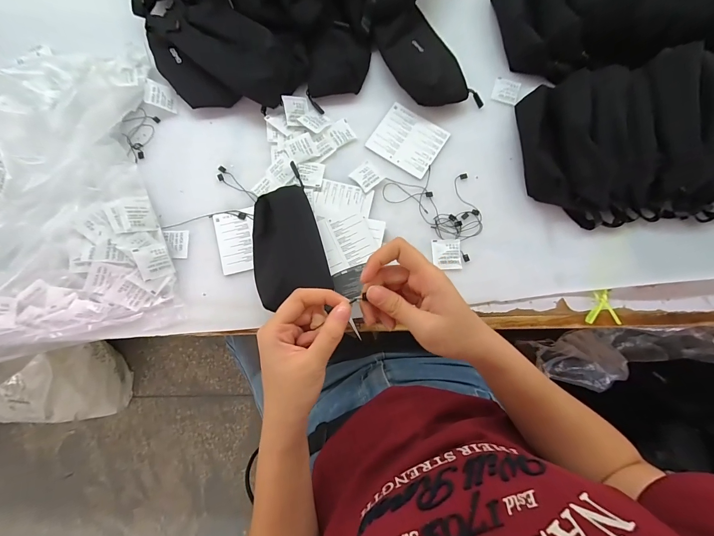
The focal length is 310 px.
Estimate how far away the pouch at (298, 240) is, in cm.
39.1
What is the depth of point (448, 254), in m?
0.437
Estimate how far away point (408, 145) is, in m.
0.473
